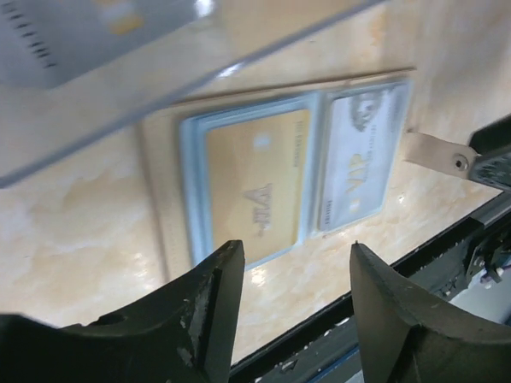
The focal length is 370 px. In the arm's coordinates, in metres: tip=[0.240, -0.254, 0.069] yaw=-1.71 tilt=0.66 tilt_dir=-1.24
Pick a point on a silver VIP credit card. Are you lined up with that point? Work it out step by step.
Silver VIP credit card: at (367, 114)
Spot straight below the gripper: (235, 197)
Error right in the image ≈ 0.079 m
Error up in the image ≈ 0.028 m
Image right, in the arm's axes = (cos(yaw), sin(yaw)) = (cos(-1.71), sin(-1.71)) = (-0.139, -0.990)
Image up, in the arm's axes = (-sin(yaw), cos(yaw)) = (0.990, -0.139)
Move = error right × image right + error up × image up = 0.079 × (-0.139, -0.990) + 0.028 × (0.990, -0.139) = (0.017, -0.082) m
Goal = tip + move = (0.240, -0.254) + (0.017, -0.082) = (0.257, -0.336) m
Distance to move = √(0.017² + (-0.082)²) = 0.084 m
Lined up (within 0.02 m)? 0.084 ≥ 0.02, so no
